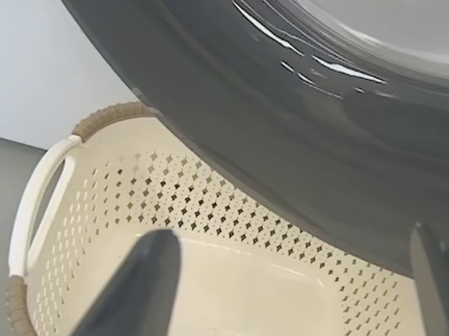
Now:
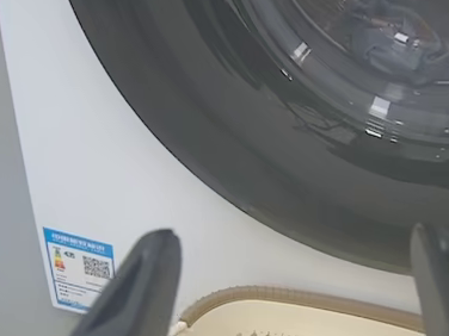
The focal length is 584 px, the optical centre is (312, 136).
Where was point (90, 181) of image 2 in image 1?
out of view
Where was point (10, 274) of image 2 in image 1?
out of view
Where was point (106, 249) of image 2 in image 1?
out of view
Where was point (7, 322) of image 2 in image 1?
out of view
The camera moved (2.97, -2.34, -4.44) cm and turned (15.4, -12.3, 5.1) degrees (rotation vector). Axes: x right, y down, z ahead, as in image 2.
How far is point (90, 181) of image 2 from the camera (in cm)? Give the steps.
Match in image 1: out of view, so can't triangulate
Depth by eye ≈ 42.0 cm
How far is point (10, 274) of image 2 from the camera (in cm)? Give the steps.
Match in image 1: out of view, so can't triangulate
Depth by eye ≈ 54.4 cm
